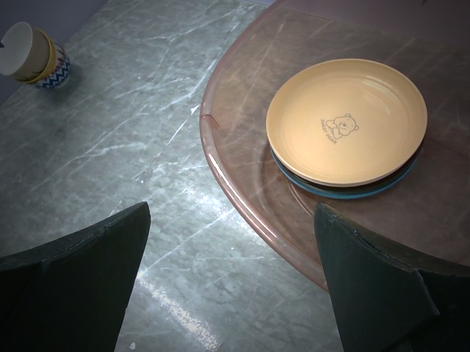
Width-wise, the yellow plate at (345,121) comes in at 0.199 m.
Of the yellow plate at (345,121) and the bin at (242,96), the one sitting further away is the bin.
